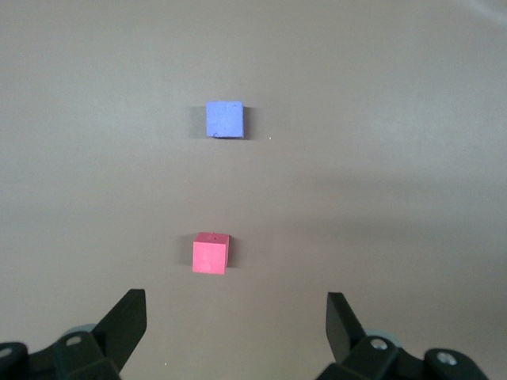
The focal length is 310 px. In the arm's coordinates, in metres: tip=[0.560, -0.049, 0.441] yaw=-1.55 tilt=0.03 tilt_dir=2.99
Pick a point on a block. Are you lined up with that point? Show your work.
Block: pixel (210, 245)
Where the gripper would land: (252, 198)
Offset right in the picture ≈ -0.078 m
Offset up in the picture ≈ -0.078 m
Picture right, in the arm's axes = (cos(yaw), sin(yaw)) = (cos(-1.55), sin(-1.55)) = (0.021, -1.000)
Picture up, in the arm's axes = (-sin(yaw), cos(yaw)) = (1.000, 0.021)
Move = offset right × picture right + offset up × picture up = -0.078 × (0.021, -1.000) + (-0.078) × (1.000, 0.021) = (-0.080, 0.076) m
New position = tip + move = (0.560, -0.049) + (-0.080, 0.076) = (0.480, 0.027) m
Distance to move = √((-0.080)² + 0.076²) = 0.110 m
Lined up (within 0.02 m)? 0.110 ≥ 0.02, so no
